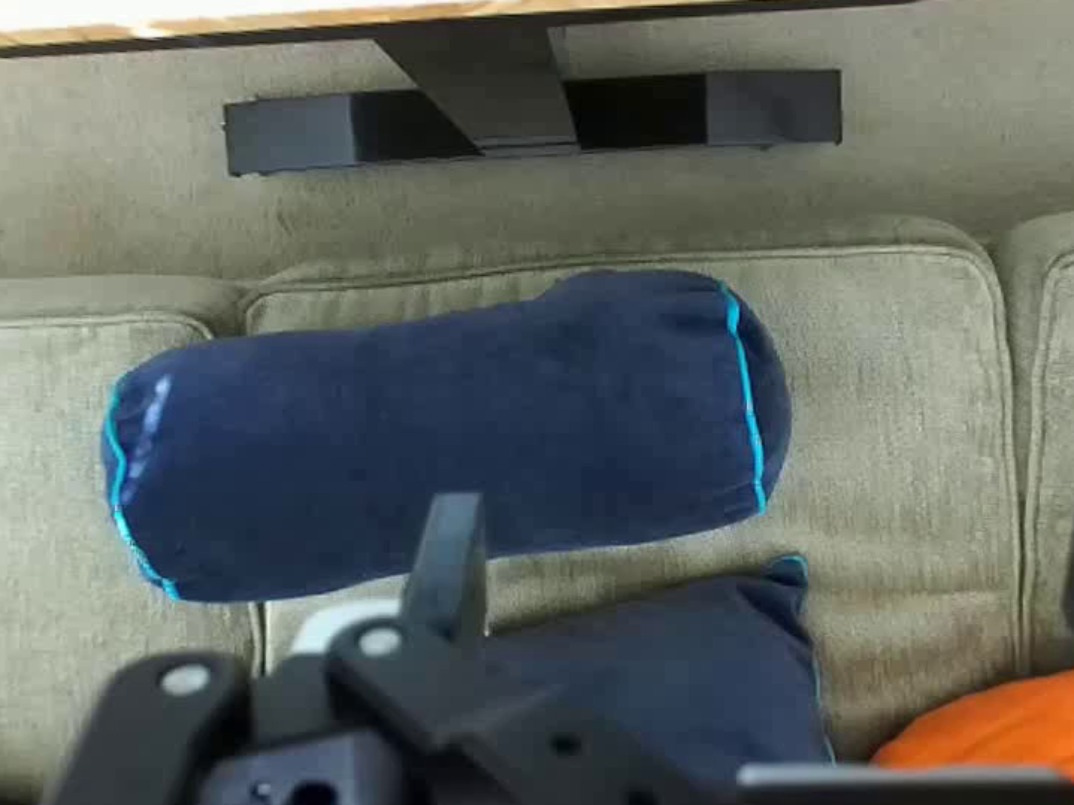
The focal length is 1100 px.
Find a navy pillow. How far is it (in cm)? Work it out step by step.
Location: (586, 402)
Edges: (107, 486), (783, 382)
Size in the image = sqrt((783 - 107)^2 + (486 - 382)^2) = 684 px
Physical size ≈ 41.0 cm
Distance = focal length * physical size / size in the image = 1100 * 41.0 / 684 = 65.9 cm
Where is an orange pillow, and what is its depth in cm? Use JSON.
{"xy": [1064, 723], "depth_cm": 72.0}
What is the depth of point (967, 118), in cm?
118.6
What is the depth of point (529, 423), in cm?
63.6
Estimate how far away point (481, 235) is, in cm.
119.1
